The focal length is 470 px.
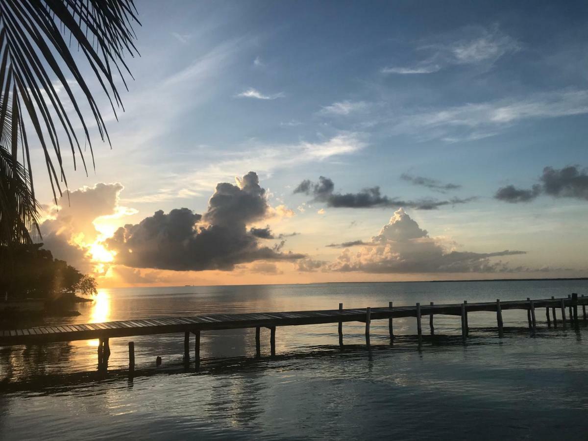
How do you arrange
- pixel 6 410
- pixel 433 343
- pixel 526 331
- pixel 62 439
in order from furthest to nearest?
pixel 526 331, pixel 433 343, pixel 6 410, pixel 62 439

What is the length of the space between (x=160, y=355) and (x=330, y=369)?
13.5 m

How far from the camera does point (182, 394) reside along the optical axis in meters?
20.7

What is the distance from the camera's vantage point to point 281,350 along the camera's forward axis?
116 feet

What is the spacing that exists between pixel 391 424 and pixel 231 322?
44.9 feet

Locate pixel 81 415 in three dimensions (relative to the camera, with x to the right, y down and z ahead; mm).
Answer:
(-7873, 7203, 17359)

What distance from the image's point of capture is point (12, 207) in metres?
4.91

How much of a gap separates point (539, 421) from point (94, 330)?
20.1 metres

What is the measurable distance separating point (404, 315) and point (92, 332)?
74.6ft

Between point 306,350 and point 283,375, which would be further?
point 306,350

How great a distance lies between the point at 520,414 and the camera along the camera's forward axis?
16.9 meters

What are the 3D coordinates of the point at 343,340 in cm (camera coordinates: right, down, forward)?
(427, 1038, 4069)

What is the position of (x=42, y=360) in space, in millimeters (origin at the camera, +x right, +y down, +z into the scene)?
(-16834, 9359, 31406)

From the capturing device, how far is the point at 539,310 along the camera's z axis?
76750mm

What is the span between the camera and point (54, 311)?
260 ft

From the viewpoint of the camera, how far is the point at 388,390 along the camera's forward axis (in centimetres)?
2098

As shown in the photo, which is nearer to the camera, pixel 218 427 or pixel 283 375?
pixel 218 427

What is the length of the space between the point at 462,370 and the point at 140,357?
20971 mm

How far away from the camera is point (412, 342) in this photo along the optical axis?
37.8 metres

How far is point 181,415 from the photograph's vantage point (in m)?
17.3

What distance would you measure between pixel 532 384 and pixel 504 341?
16337 mm

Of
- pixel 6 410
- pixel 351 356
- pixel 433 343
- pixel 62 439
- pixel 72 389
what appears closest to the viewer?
pixel 62 439

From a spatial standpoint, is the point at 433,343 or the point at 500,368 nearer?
the point at 500,368
